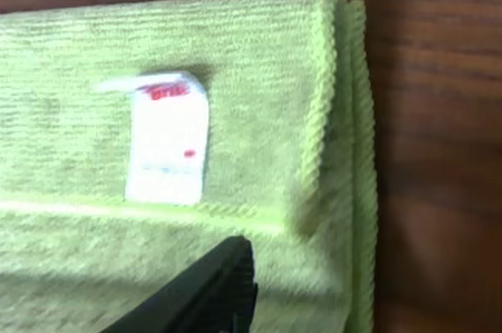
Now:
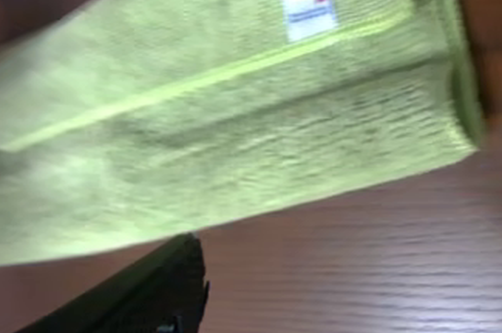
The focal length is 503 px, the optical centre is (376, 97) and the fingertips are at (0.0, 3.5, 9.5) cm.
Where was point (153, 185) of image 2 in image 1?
out of view
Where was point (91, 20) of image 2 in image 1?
out of view
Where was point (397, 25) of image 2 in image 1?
[284, 232]
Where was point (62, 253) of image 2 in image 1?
out of view
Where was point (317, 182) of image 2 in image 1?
out of view
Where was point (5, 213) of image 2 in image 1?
out of view
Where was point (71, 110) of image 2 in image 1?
out of view
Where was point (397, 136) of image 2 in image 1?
out of view
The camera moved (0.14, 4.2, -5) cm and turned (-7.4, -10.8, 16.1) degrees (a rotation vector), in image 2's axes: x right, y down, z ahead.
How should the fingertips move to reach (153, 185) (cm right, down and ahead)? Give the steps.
In image 1: out of view, so can't triangulate
Depth ≈ 20.9 cm
Right of the camera = (x - centre x) * depth / focal length = (153 - 376) * 20.9 / 503 = -9.3 cm
Down from the camera = (y - centre y) * depth / focal length = (185 - 97) * 20.9 / 503 = 3.7 cm
Offset = (right, down, depth) - fingertips = (-9.3, 3.7, 20.9) - (0.0, 3.5, 9.5) = (-9.3, 0.2, 11.4) cm
Would closing now pinch that exact spot? no
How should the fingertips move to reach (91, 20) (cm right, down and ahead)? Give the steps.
In image 1: out of view, so can't triangulate
Depth ≈ 22.3 cm
Right of the camera ≈ -12.8 cm
Down from the camera ≈ -3.5 cm
Offset = (right, down, depth) - fingertips = (-12.8, -3.5, 22.3) - (0.0, 3.5, 9.5) = (-12.8, -7.0, 12.8) cm
Would closing now pinch that exact spot? no
